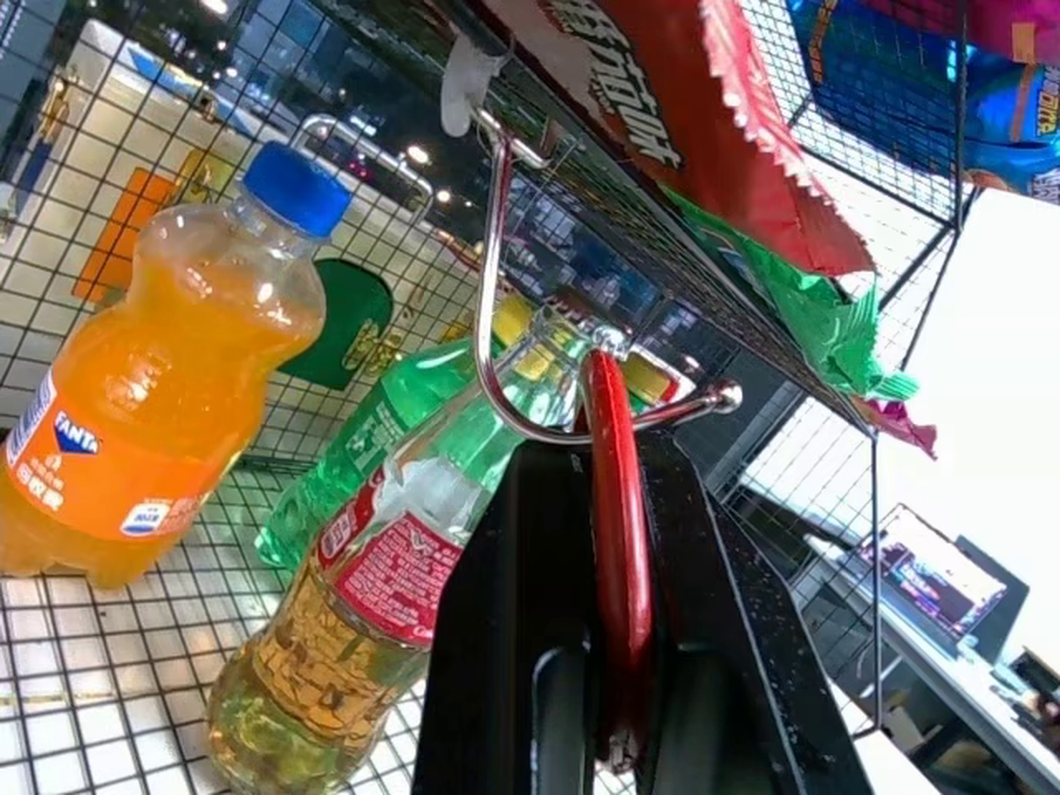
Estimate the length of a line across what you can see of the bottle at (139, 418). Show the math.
Physical size ≈ 15.7 cm
Opposite edges: (36, 572), (311, 165)
Size in pixels = sqrt((311 - 36)^2 + (572 - 165)^2) = 491 px
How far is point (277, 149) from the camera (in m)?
0.191
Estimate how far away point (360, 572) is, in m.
0.177
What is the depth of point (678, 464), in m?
0.075
